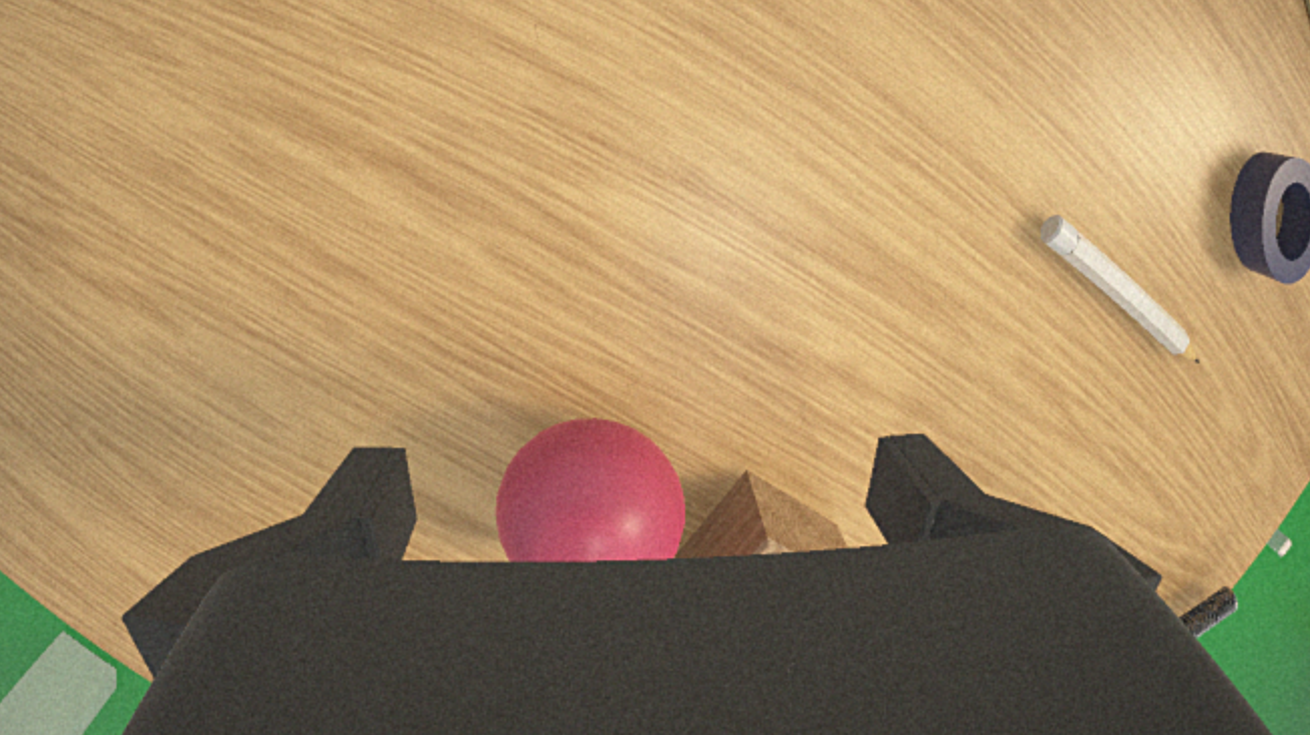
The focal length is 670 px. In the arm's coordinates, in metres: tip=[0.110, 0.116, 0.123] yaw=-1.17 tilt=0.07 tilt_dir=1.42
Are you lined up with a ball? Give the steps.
Ball: pixel (589, 497)
Where the gripper would land: (640, 336)
Gap right in the image ≈ -0.014 m
Gap up in the image ≈ -0.028 m
Image right, in the arm's axes = (cos(yaw), sin(yaw)) = (cos(-1.17), sin(-1.17)) = (0.390, -0.921)
Image up, in the arm's axes = (-sin(yaw), cos(yaw)) = (0.921, 0.390)
Move = gap right · image right + gap up · image up = -0.014 · (0.390, -0.921) + (-0.028) · (0.921, 0.390) = (-0.031, 0.002) m
Goal = tip + move = (0.110, 0.116) + (-0.031, 0.002) = (0.079, 0.118) m
Distance to move = √((-0.031)² + 0.002²) = 0.031 m
Lined up (within 0.02 m)? 0.031 ≥ 0.02, so no
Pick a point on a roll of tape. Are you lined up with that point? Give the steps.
Roll of tape: pixel (1260, 209)
Where the gripper would land: (640, 336)
Gap right in the image ≈ 0.238 m
Gap up in the image ≈ 0.062 m
Image right, in the arm's axes = (cos(yaw), sin(yaw)) = (cos(-1.17), sin(-1.17)) = (0.390, -0.921)
Image up, in the arm's axes = (-sin(yaw), cos(yaw)) = (0.921, 0.390)
Move = gap right · image right + gap up · image up = 0.238 · (0.390, -0.921) + 0.062 · (0.921, 0.390) = (0.150, -0.195) m
Goal = tip + move = (0.110, 0.116) + (0.150, -0.195) = (0.260, -0.079) m
Distance to move = √(0.150² + (-0.195)²) = 0.246 m
Lined up (within 0.02 m)? 0.246 ≥ 0.02, so no
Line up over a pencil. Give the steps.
Pencil: pixel (1116, 286)
Where the gripper would land: (640, 336)
Gap right in the image ≈ 0.166 m
Gap up in the image ≈ 0.025 m
Image right, in the arm's axes = (cos(yaw), sin(yaw)) = (cos(-1.17), sin(-1.17)) = (0.390, -0.921)
Image up, in the arm's axes = (-sin(yaw), cos(yaw)) = (0.921, 0.390)
Move = gap right · image right + gap up · image up = 0.166 · (0.390, -0.921) + 0.025 · (0.921, 0.390) = (0.088, -0.143) m
Goal = tip + move = (0.110, 0.116) + (0.088, -0.143) = (0.198, -0.027) m
Distance to move = √(0.088² + (-0.143)²) = 0.168 m
Lined up before the move (within 0.02 m)? 0.168 ≥ 0.02, so no
